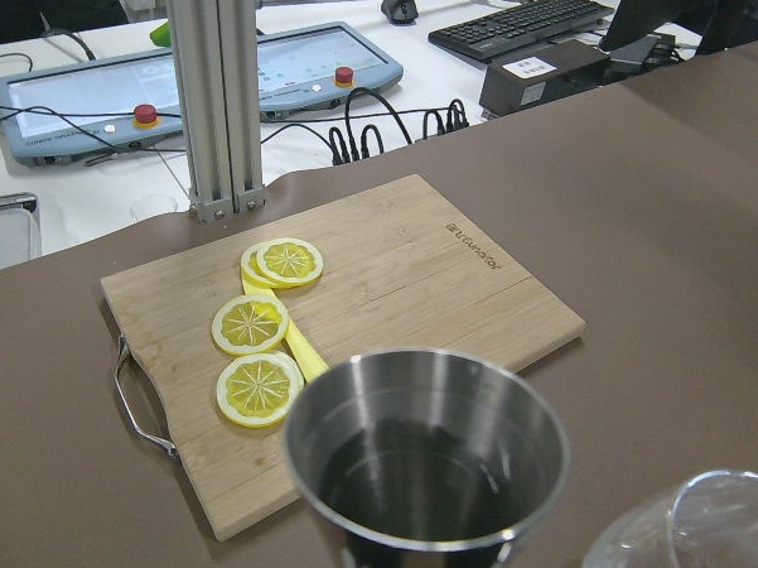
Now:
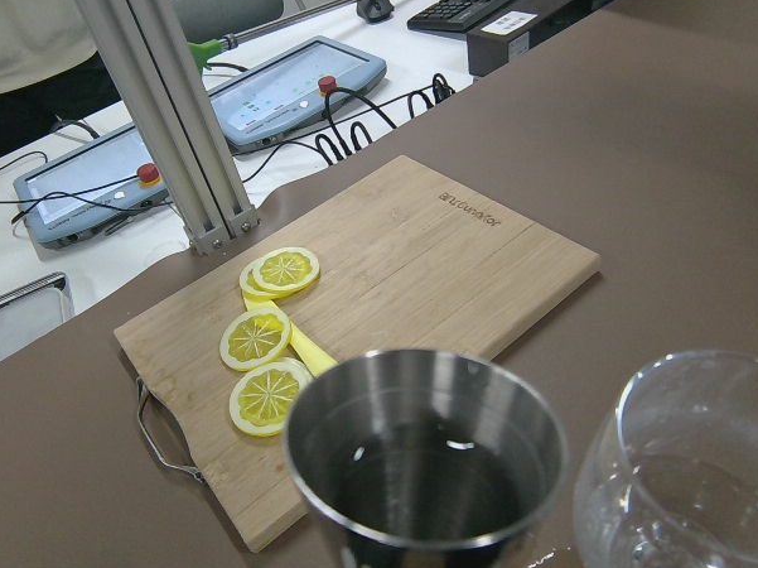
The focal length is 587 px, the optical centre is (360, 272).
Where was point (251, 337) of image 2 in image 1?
[246, 322]
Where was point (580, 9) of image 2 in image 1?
[595, 73]
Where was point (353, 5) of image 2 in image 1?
[380, 1]
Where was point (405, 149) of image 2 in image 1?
[419, 169]
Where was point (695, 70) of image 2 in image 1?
[692, 167]
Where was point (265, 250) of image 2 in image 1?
[270, 235]
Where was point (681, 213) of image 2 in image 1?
[661, 301]
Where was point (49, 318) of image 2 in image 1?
[15, 242]
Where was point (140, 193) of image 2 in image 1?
[132, 133]
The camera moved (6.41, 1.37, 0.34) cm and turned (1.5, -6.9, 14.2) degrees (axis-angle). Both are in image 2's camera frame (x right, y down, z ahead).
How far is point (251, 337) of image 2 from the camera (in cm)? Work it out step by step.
In image 1: (246, 322)
Lens distortion: small
With the camera's turn undone = (246, 322) rotated by (-1.5, 6.9, -14.2) degrees = (334, 354)
Shift in x = 334 - 251 = 83 px
Pixels from centre = 334 - 360 = -26 px
Depth = (focal length * move right - pixels from centre * move ahead) / shift = (587 * 6.41 - (-26) * 0.34) / 83 = (3762.67 - (-8.84)) / 83 = 3771.51 / 83 = 45.4 cm
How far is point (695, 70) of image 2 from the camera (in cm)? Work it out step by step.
In image 1: (692, 167)
Lens distortion: small
With the camera's turn undone = (692, 167) rotated by (-1.5, 6.9, -14.2) degrees = (751, 83)
Shift in x = 751 - 695 = 56 px
Pixels from centre = 751 - 360 = 391 px
Depth = (focal length * move right - pixels from centre * move ahead) / shift = (587 * 6.41 - 391 * 0.34) / 56 = (3762.67 - 132.94) / 56 = 3629.73 / 56 = 64.8 cm
